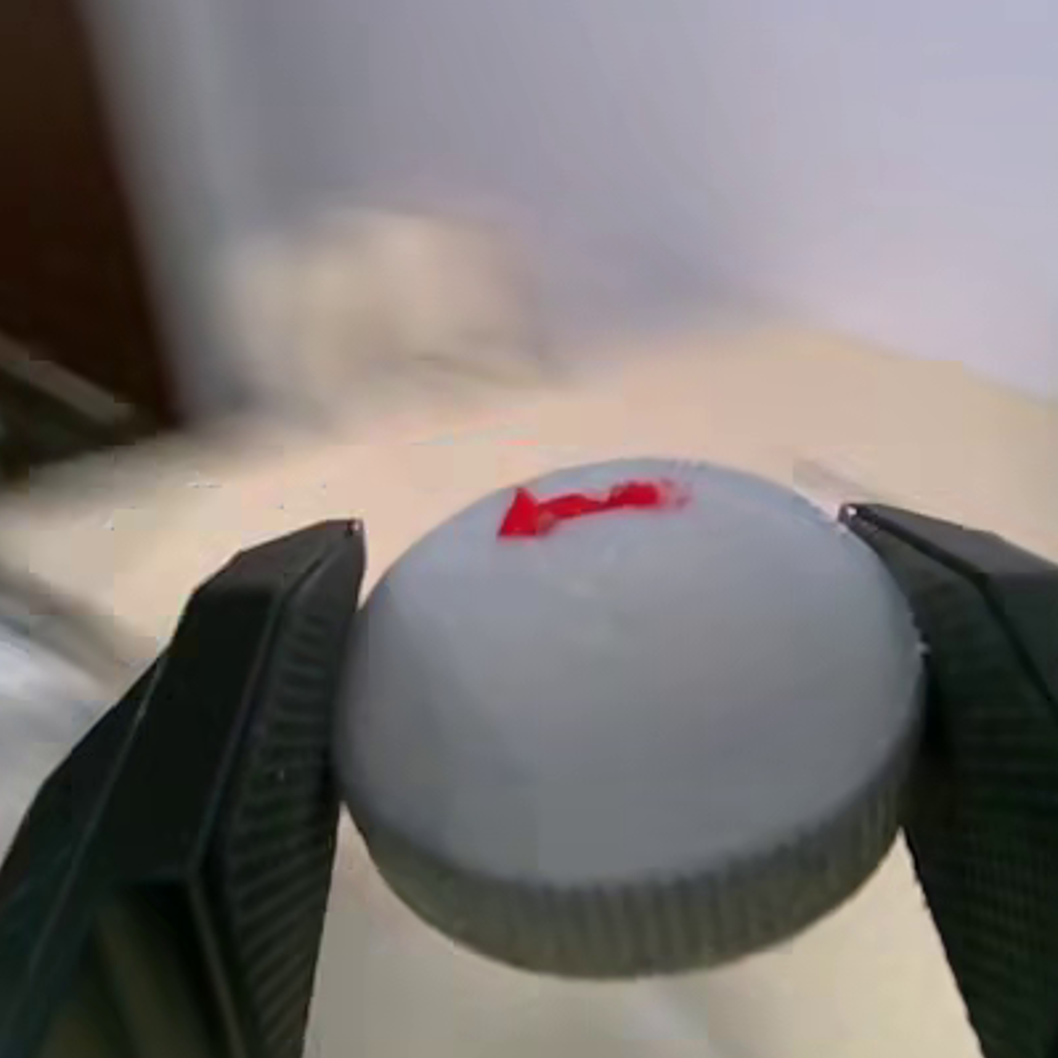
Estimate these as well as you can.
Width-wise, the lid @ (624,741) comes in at 4 cm.
